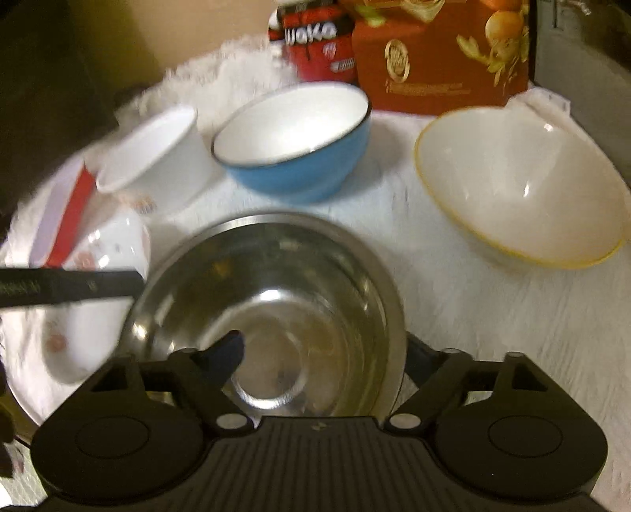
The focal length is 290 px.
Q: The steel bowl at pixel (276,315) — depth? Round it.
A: Roughly 19 cm from the viewpoint.
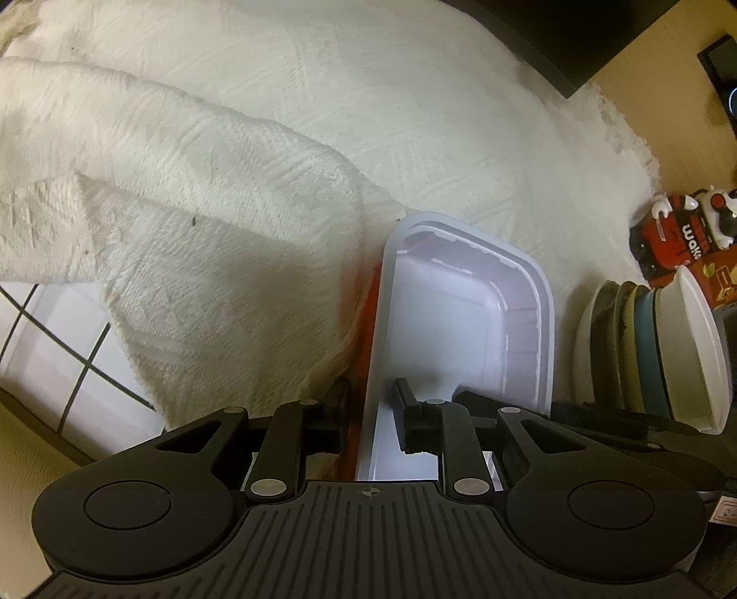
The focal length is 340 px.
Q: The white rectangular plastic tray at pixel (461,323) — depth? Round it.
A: Roughly 20 cm from the viewpoint.
